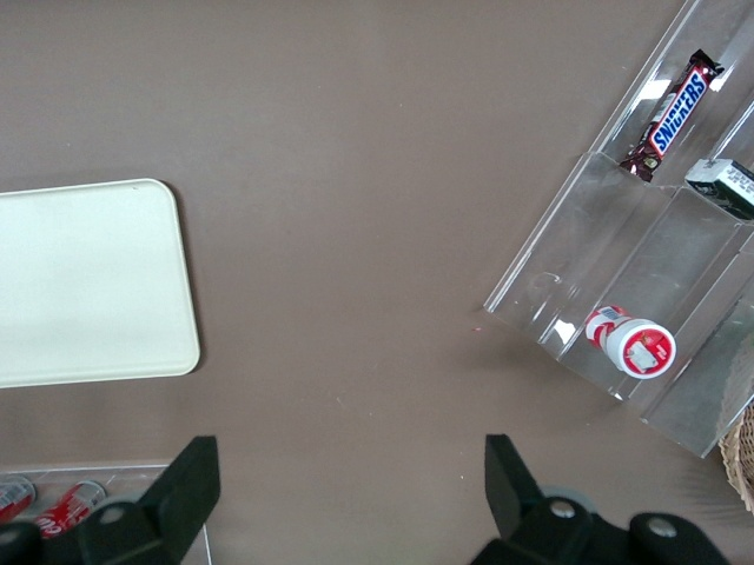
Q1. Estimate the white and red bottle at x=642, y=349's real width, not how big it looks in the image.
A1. 45 mm.

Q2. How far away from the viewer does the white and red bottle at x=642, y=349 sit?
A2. 394 mm.

